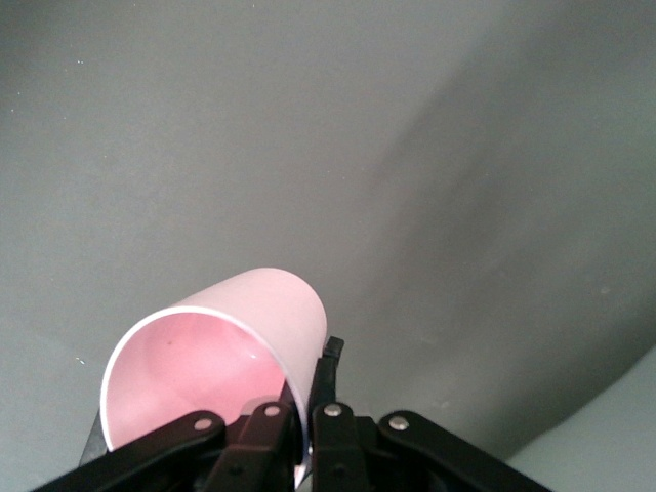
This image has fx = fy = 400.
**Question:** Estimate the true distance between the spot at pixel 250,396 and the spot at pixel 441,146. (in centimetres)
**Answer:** 42.7 centimetres or so.

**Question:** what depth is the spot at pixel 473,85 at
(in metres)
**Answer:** The depth is 0.487 metres.

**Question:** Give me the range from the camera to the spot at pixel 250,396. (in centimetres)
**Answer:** I'd estimate 18.6 centimetres.

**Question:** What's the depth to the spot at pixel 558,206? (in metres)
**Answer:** The depth is 0.559 metres.

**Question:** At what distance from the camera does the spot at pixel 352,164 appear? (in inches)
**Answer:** It's about 20.4 inches away.

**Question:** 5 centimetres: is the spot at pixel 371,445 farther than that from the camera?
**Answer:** yes

